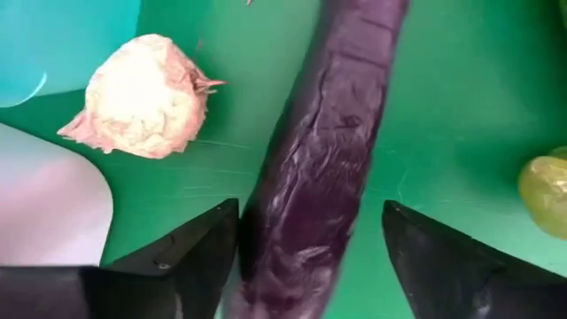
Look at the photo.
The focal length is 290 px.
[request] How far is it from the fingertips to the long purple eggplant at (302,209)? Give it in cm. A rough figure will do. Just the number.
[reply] 2
